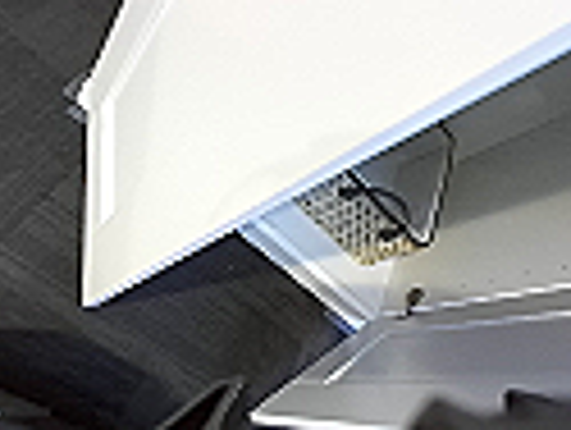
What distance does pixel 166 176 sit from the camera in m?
0.414

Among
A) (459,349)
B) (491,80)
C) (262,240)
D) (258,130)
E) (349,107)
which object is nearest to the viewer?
(491,80)

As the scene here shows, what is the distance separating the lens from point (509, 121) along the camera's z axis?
3.326 ft

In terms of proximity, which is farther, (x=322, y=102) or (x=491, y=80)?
(x=322, y=102)

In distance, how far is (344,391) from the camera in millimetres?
638

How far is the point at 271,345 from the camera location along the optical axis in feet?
2.879

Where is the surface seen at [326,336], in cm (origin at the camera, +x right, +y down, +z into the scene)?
(9.9, 29.2, 97.7)

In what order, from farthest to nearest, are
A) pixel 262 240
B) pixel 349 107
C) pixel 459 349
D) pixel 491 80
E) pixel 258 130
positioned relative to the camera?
pixel 262 240 > pixel 459 349 > pixel 258 130 > pixel 349 107 > pixel 491 80

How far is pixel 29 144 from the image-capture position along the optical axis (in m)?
0.702

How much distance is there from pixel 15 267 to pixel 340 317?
27.21 inches

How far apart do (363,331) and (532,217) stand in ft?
1.390

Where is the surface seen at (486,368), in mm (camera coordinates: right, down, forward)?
(260, 198, 517)

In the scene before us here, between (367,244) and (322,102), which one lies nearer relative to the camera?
(322,102)

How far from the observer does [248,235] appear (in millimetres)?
904

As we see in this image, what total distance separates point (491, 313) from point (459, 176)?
51.3 centimetres

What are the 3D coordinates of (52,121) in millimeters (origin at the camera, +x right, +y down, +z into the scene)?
(-411, -165, 736)

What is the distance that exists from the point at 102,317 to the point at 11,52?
0.487 meters

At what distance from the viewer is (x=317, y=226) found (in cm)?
95.1

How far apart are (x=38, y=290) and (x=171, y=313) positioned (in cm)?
22.0

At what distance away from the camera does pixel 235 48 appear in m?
0.332

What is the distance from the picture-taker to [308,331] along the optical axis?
94.8 cm

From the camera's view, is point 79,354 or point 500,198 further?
point 500,198

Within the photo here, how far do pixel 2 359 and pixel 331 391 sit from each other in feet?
1.625
